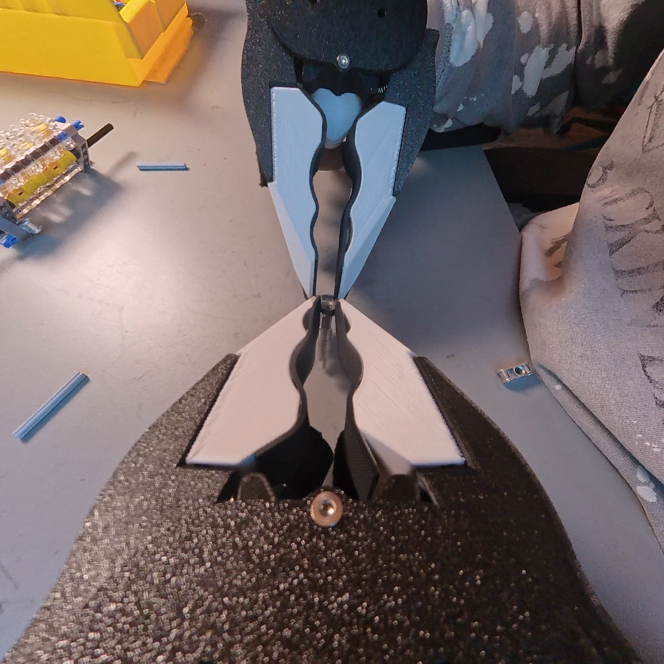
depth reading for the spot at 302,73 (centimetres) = 13.2
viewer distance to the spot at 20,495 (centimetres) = 13.5
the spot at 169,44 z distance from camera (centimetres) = 33.2
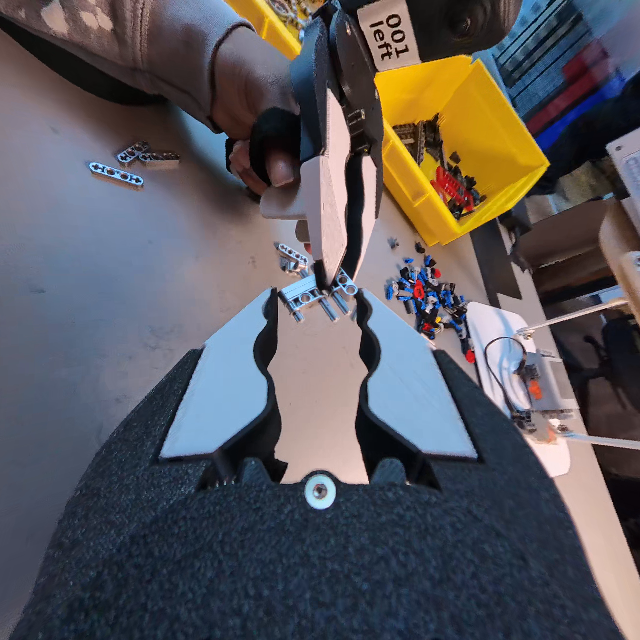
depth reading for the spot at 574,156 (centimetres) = 177.9
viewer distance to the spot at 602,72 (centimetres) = 317.7
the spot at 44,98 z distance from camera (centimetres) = 18.9
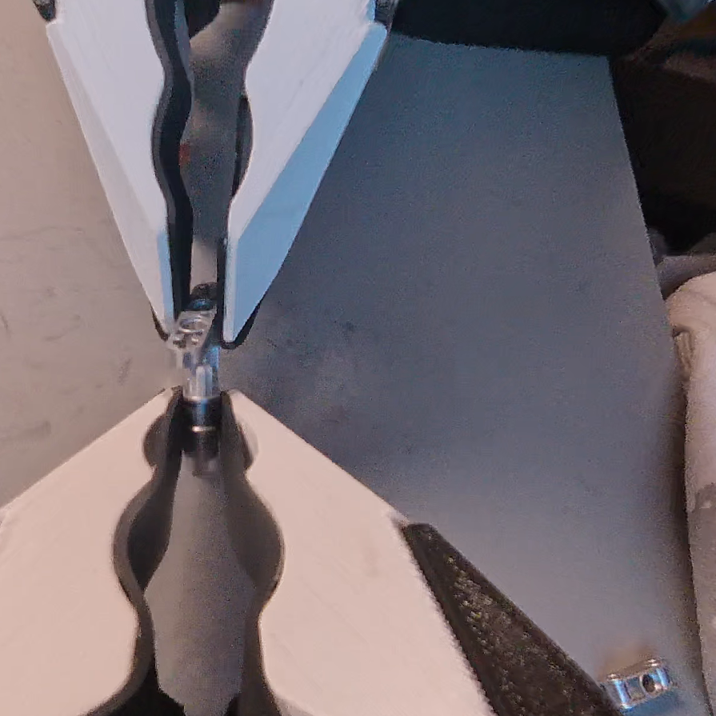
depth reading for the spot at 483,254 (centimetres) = 24.7
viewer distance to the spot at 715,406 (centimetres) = 24.9
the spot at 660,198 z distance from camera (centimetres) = 39.6
